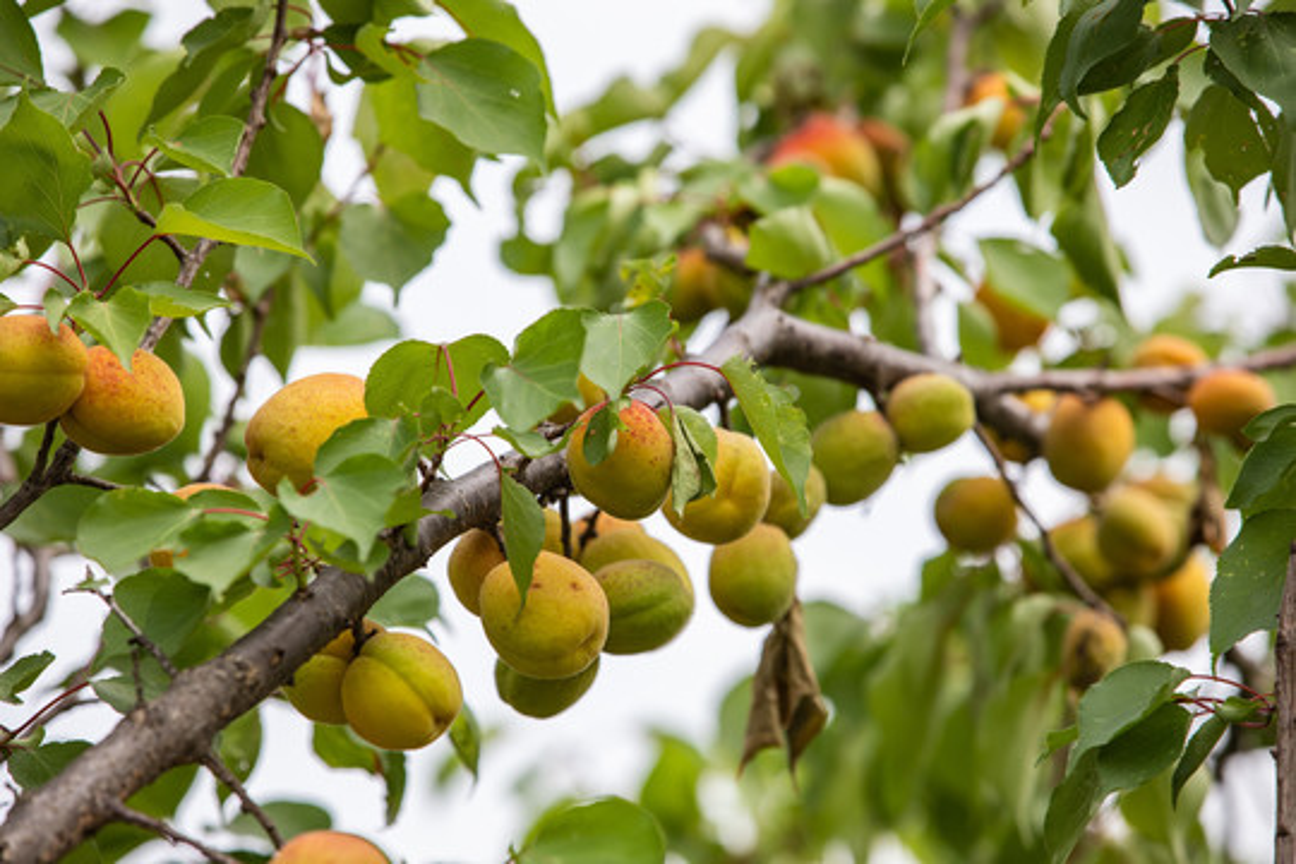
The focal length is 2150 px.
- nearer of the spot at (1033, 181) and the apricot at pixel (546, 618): apricot at pixel (546, 618)
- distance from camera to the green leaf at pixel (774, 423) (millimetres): 697
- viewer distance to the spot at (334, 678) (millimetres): 693
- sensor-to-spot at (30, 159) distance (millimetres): 679
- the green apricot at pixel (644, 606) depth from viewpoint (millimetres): 745
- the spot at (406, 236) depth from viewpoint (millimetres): 926
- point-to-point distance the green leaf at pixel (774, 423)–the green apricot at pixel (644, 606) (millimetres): 90
